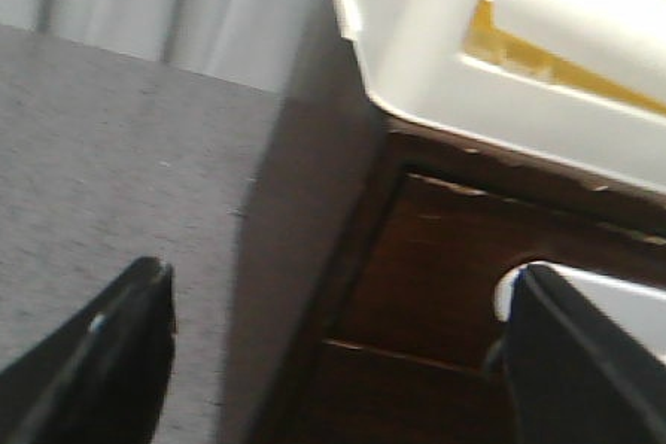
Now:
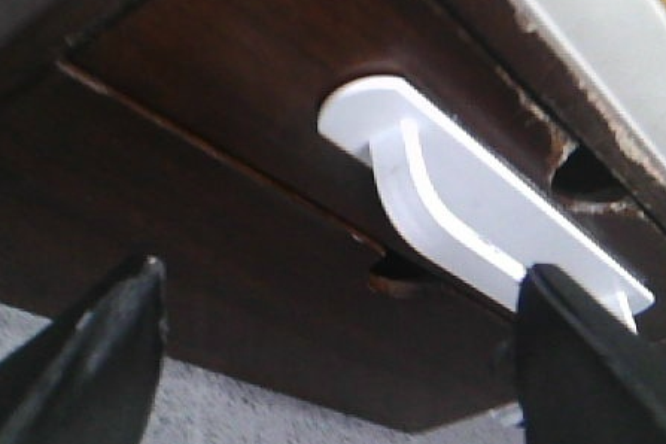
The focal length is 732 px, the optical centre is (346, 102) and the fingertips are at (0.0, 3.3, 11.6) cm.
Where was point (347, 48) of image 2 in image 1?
[492, 257]
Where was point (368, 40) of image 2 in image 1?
[501, 246]
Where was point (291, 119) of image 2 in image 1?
[479, 319]
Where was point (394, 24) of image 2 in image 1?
[508, 227]
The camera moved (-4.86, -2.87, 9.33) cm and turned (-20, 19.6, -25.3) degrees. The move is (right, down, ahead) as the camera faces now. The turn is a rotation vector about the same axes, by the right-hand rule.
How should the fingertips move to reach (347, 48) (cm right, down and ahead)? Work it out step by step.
In image 1: (492, 257)
Lens distortion: small
With the camera's turn undone = (492, 257) rotated by (20, -19.6, 25.3) degrees = (221, -4)
Disparity in x = 221 - 347 = -126 px
Pixels from centre = 221 - 346 = -125 px
Depth = (focal length × move right - pixels from centre × move ahead) / disparity = (732 × (-4.86) - (-125) × 9.33) / (-126) = (-3557.52 - (-1166.25)) / (-126) = -2391.27 / (-126) = 19.0 cm
Right of the camera = (x - centre x) × depth / focal length = (347 - 346) × 19.0 / 732 = 0.0 cm
Down from the camera = (y - centre y) × depth / focal length = (48 - 102) × 19.0 / 732 = -1.4 cm
From the fingertips = (right, down, depth) - fingertips = (0.0, -1.4, 19.0) - (0.0, 3.3, 11.6) = (0.0, -4.7, 7.4) cm
Between the fingers? no
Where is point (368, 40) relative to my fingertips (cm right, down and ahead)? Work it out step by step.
In image 1: (501, 246)
Lens distortion: small
With the camera's turn undone = (501, 246) rotated by (20, -19.6, 25.3) degrees = (234, -10)
Disparity in x = 234 - 368 = -134 px
Pixels from centre = 234 - 346 = -112 px
Depth = (focal length × move right - pixels from centre × move ahead) / disparity = (732 × (-4.86) - (-112) × 9.33) / (-134) = (-3557.52 - (-1044.96)) / (-134) = -2512.56 / (-134) = 18.8 cm
Right of the camera = (x - centre x) × depth / focal length = (368 - 346) × 18.8 / 732 = 0.6 cm
Down from the camera = (y - centre y) × depth / focal length = (40 - 102) × 18.8 / 732 = -1.6 cm
From the fingertips = (right, down, depth) - fingertips = (0.6, -1.6, 18.8) - (0.0, 3.3, 11.6) = (0.6, -4.9, 7.2) cm
Between the fingers? no
